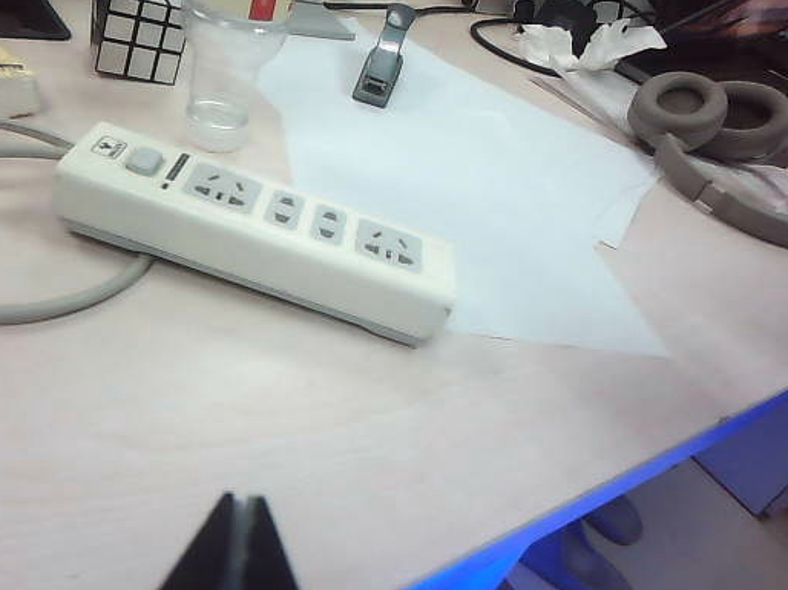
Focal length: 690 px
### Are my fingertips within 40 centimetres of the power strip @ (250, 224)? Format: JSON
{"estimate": true}

